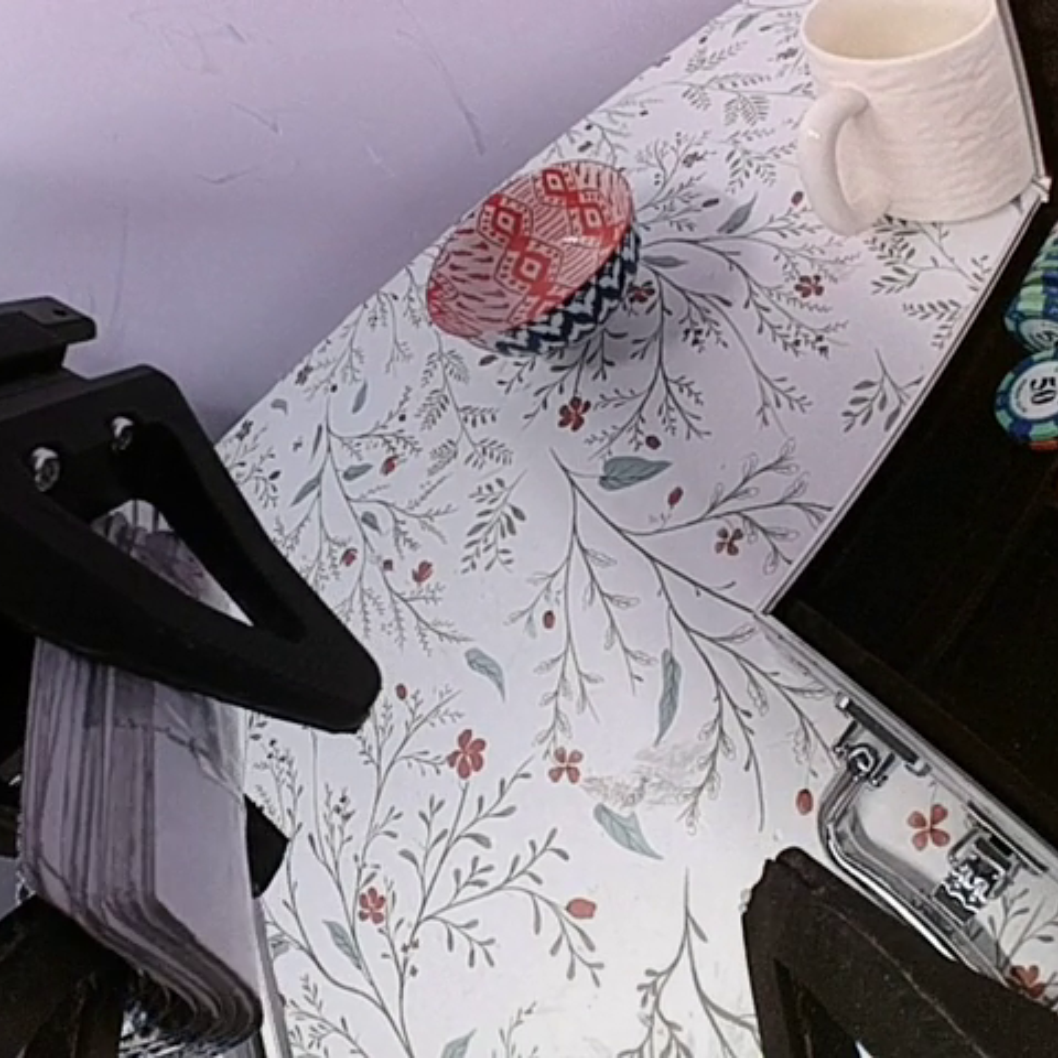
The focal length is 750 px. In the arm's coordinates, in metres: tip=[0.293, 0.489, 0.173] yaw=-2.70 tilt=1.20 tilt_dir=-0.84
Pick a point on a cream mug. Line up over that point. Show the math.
Cream mug: pixel (915, 131)
Spot straight below the gripper: (742, 941)
Offset right in the picture ≈ 0.169 m
Offset up in the picture ≈ 0.241 m
Picture right, in the arm's axes = (cos(yaw), sin(yaw)) = (cos(-2.70), sin(-2.70)) = (-0.904, -0.427)
Picture up, in the arm's axes = (-sin(yaw), cos(yaw)) = (0.427, -0.904)
Move = offset right · picture right + offset up · picture up = 0.169 · (-0.904, -0.427) + 0.241 · (0.427, -0.904) = (-0.050, -0.290) m
Goal = tip + move = (0.293, 0.489) + (-0.050, -0.290) = (0.243, 0.199) m
Length of the move = √((-0.050)² + (-0.290)²) = 0.294 m
Lined up to begin with (within 0.02 m)? 0.294 ≥ 0.02, so no
